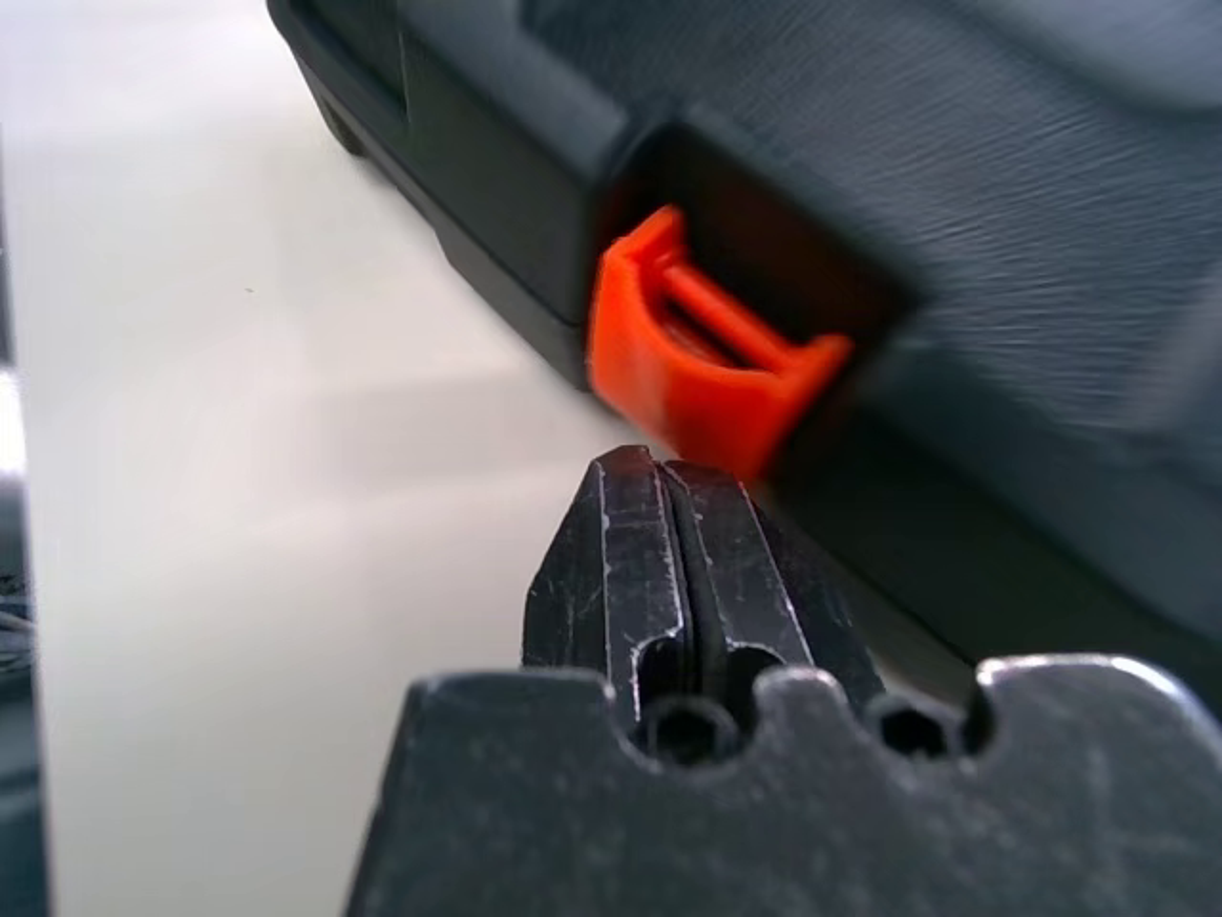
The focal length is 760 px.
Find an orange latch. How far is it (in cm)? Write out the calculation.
Pixel: (703, 360)
Opposite edges: (636, 424), (733, 298)
Size in the image = √((733 - 636)² + (424 - 298)²) = 159 px
Real size ≈ 2.0 cm
Depth = focal length · real size / size in the image = 760 · 2.0 / 159 = 9.6 cm
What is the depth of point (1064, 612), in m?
0.08
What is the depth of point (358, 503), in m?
0.13
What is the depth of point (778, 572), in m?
0.07
